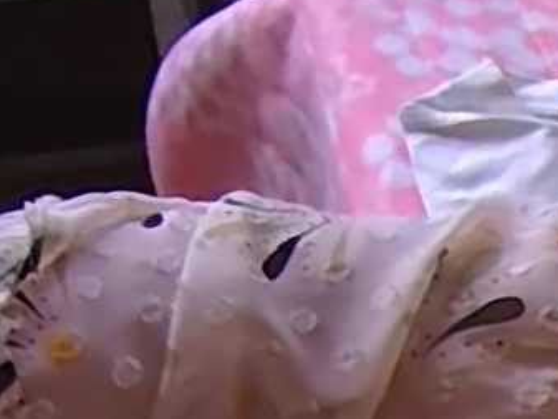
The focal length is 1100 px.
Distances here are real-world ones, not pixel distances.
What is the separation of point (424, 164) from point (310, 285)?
0.16m

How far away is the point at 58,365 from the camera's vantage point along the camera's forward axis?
0.845 feet

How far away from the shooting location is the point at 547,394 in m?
0.26

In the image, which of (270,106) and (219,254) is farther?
(270,106)

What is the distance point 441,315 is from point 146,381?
0.07 metres

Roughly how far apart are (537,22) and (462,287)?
0.858ft

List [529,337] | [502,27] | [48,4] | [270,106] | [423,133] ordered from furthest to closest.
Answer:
[48,4], [270,106], [502,27], [423,133], [529,337]

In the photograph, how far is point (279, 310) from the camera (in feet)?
0.93

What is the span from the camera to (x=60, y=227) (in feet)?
0.94

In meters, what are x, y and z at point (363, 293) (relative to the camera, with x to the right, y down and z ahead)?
(0.022, 0.022, 0.284)

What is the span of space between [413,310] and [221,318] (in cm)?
4.8

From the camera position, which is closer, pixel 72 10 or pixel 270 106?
pixel 270 106

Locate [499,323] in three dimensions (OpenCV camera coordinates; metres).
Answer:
(0.054, 0.028, 0.270)

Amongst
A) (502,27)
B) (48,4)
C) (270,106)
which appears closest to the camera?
(502,27)

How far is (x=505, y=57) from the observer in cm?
48.6

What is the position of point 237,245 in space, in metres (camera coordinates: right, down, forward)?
(-0.011, 0.010, 0.291)

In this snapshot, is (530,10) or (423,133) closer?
(423,133)

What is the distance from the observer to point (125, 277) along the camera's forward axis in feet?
0.93

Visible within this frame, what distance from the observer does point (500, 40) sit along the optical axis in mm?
493

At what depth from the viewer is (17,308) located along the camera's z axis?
0.26m

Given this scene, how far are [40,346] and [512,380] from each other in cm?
11.2

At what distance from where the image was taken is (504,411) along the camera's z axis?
0.865ft

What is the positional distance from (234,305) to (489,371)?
64 millimetres
